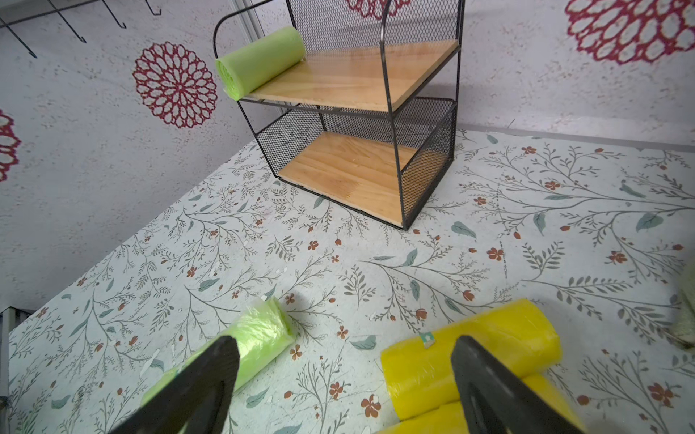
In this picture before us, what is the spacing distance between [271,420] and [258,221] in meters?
0.28

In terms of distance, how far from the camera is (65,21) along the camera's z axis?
0.42 m

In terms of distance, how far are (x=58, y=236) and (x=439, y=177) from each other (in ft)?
2.46

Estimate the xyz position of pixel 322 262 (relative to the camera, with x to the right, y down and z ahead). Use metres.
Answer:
(-0.032, 0.066, 0.344)

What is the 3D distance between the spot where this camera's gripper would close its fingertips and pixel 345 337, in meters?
0.19

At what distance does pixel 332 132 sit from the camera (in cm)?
55.4

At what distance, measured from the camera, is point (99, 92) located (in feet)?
1.59

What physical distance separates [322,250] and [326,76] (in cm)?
22.7

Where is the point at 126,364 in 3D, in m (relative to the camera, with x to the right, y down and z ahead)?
(-0.287, 0.187, 0.318)

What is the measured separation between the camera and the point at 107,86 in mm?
491

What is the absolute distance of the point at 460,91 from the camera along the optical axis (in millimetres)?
473

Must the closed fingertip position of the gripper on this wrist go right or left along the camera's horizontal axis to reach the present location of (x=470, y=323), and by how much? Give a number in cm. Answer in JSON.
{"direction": "right", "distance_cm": 10.6}

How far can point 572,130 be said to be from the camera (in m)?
0.40

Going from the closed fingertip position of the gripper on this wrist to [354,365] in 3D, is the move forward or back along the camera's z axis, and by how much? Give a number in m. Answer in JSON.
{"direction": "forward", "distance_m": 0.153}

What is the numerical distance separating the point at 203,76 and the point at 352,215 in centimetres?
54.8

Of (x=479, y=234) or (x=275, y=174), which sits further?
(x=275, y=174)

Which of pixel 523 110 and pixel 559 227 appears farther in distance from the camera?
pixel 523 110

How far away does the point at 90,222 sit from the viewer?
1.725 ft

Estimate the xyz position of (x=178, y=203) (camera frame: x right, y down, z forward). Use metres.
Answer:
(-0.383, -0.020, 0.559)

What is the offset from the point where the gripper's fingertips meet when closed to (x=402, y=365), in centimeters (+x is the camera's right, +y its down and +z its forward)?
(4.7, 6.6, 10.3)

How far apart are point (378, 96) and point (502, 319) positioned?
0.22 metres

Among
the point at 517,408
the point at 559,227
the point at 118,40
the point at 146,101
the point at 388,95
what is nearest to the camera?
the point at 517,408

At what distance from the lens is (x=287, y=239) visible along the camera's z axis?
0.39 meters

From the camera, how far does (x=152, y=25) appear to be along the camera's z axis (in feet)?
1.69

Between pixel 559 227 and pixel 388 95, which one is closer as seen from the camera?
pixel 388 95

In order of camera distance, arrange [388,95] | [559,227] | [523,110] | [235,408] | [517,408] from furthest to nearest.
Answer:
[523,110]
[559,227]
[235,408]
[388,95]
[517,408]

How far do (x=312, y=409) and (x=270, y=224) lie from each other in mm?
269
